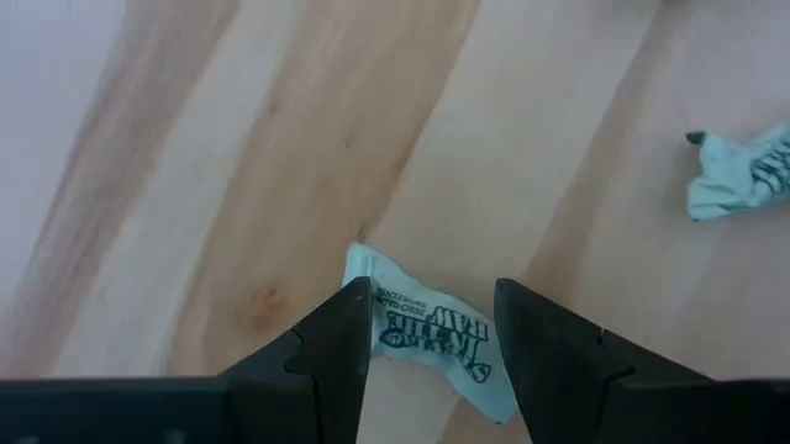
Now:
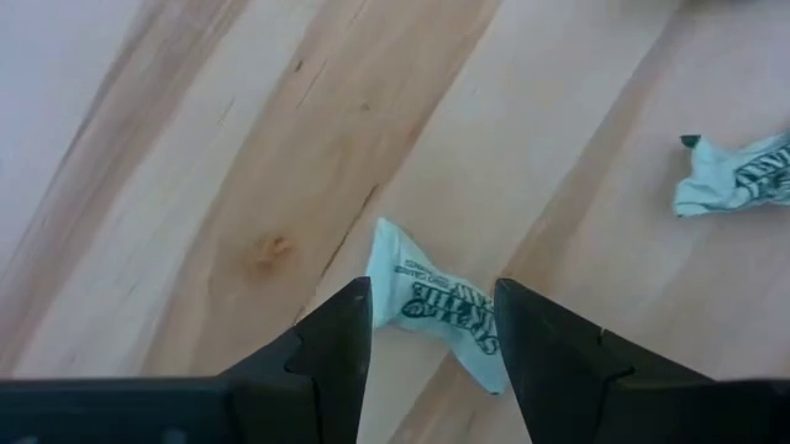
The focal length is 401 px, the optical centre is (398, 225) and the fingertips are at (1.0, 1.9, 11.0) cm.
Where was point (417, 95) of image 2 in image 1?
[401, 121]
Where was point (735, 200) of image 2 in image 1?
[754, 197]
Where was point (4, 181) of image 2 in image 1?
out of view
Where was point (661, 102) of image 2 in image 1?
[658, 101]
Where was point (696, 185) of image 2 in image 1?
[710, 185]
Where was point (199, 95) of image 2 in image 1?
[172, 154]
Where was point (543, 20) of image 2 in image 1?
[524, 26]
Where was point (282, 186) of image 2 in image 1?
[269, 235]
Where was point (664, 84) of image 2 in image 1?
[659, 82]
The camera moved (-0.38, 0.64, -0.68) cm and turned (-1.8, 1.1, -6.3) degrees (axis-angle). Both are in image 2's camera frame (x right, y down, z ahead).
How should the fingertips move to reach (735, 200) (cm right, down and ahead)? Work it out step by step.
In image 1: (754, 197)
Lens distortion: small
Corrected for the turn = (754, 197) rotated by (1.8, -1.1, 6.3) degrees = (742, 223)
Parallax in y = 223 − 200 = 23 px
Pixels from centre = 223 − 225 = -2 px
Depth = (focal length × move down − pixels from centre × move ahead) / parallax = (401 × 0.64 − (-2) × (-0.68)) / 23 = (256.64 − 1.36) / 23 = 255.28 / 23 = 11.1 cm
Right of the camera = (x − centre x) × depth / focal length = (735 − 398) × 11.1 / 401 = 9.3 cm
Down from the camera = (y − centre y) × depth / focal length = (200 − 225) × 11.1 / 401 = -0.7 cm
Offset = (right, down, depth) − fingertips = (9.3, -0.7, 11.1) − (1.0, 1.9, 11.0) = (8.3, -2.6, 0.1) cm
Between the fingers? no
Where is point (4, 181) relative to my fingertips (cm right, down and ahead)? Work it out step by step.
In image 1: out of view, so can't triangulate
Depth by eye ≈ 11.8 cm
Right of the camera = (x − centre x) × depth / focal length = (4 − 398) × 11.8 / 401 = -11.6 cm
Down from the camera = (y − centre y) × depth / focal length = (181 − 225) × 11.8 / 401 = -1.3 cm
Offset = (right, down, depth) − fingertips = (-11.6, -1.3, 11.8) − (1.0, 1.9, 11.0) = (-12.6, -3.2, 0.8) cm
Between the fingers? no
